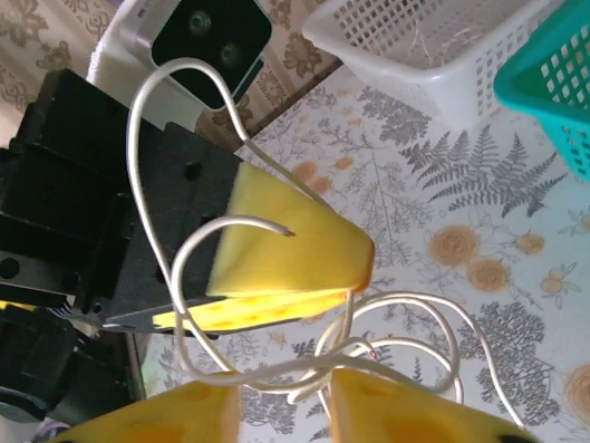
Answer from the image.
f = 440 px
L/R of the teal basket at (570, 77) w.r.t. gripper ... Right.
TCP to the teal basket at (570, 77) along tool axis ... 266 mm.
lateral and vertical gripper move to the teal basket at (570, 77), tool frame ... Right by 217 mm, then up by 36 mm.
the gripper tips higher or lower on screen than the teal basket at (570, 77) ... Lower.
